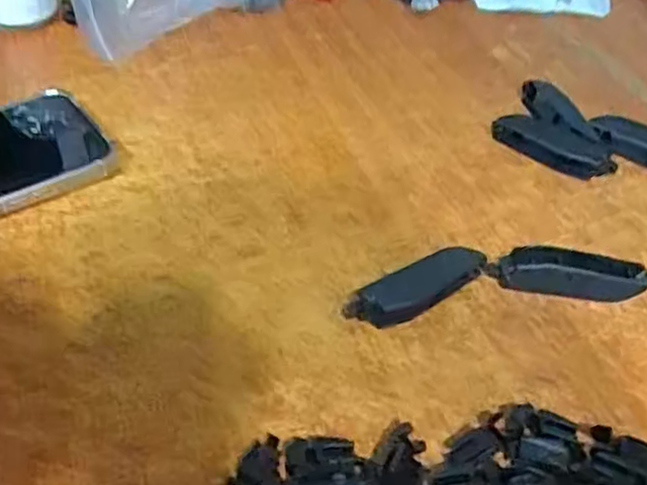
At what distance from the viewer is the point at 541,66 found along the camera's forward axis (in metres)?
0.509

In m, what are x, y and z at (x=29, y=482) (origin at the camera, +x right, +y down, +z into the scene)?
(-0.108, 0.089, 0.259)

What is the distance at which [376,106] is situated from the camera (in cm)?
45.9

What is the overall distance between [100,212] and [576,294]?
0.245m

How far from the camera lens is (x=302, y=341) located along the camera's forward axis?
1.026 feet

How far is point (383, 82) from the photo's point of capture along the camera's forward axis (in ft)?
1.591

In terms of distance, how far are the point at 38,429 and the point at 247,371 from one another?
8.4 cm

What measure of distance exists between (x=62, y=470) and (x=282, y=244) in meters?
0.150

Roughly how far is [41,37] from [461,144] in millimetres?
287

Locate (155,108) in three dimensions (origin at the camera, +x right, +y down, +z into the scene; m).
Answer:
(-0.105, -0.083, 0.434)

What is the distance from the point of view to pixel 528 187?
40.6 centimetres

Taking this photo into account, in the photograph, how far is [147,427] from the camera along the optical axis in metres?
0.278

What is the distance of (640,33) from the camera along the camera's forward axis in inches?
22.30

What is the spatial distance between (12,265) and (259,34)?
0.855 feet

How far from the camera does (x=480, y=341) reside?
0.320m

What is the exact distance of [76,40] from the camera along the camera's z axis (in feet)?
1.575

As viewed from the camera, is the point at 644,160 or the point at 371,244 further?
the point at 644,160

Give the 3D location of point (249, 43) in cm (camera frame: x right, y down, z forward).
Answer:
(-5.4, -14.3, 50.3)

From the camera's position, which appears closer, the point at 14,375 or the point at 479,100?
the point at 14,375

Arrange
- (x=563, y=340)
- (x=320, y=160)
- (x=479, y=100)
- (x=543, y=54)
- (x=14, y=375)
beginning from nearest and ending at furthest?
(x=14, y=375) → (x=563, y=340) → (x=320, y=160) → (x=479, y=100) → (x=543, y=54)

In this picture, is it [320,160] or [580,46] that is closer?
[320,160]

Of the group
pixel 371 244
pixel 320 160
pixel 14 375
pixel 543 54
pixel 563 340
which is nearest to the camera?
pixel 14 375

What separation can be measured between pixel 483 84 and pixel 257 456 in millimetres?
325
